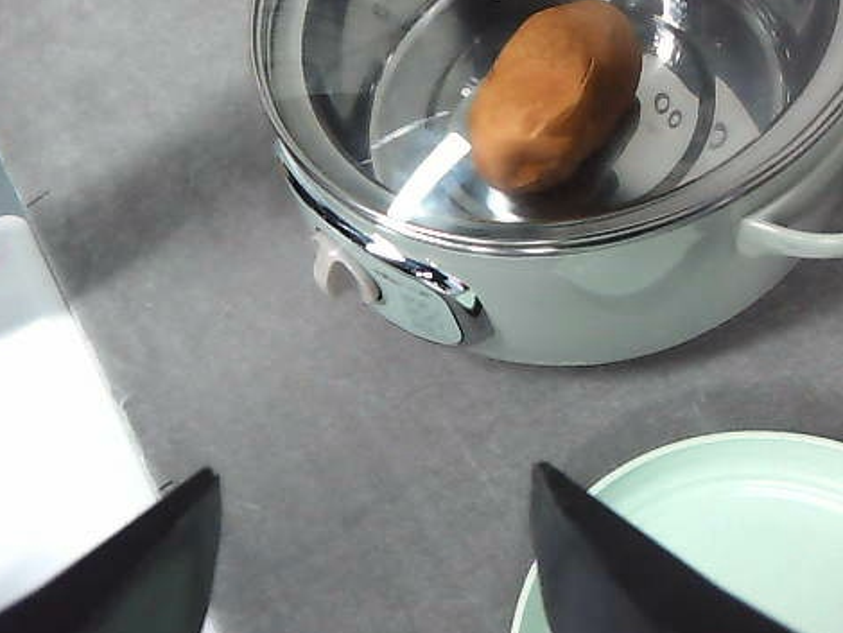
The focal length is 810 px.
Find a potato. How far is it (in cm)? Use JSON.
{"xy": [558, 90], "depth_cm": 32.9}
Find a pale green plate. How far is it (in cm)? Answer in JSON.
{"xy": [809, 526], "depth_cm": 33.0}
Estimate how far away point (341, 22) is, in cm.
38.1
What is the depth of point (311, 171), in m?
0.31
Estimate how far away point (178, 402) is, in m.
0.44
